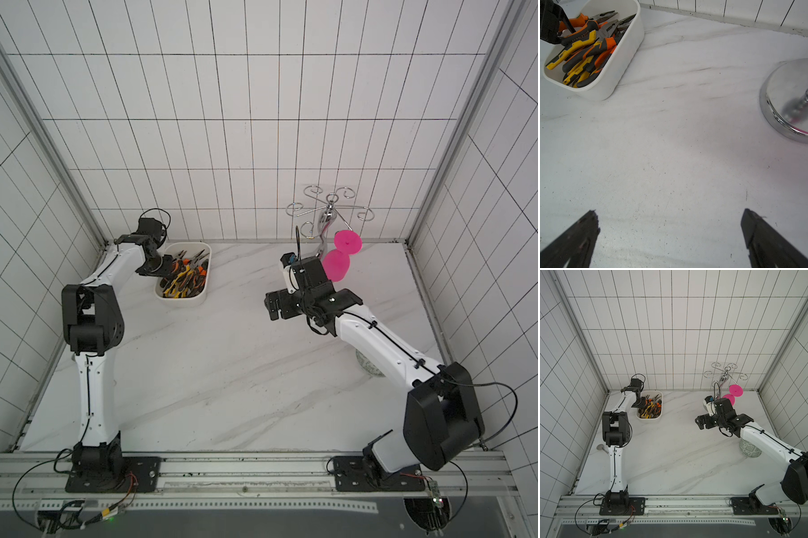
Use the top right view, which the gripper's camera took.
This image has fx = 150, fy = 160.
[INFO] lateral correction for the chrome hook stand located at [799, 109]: 8 inches to the right
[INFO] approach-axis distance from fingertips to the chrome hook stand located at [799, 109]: 7 inches
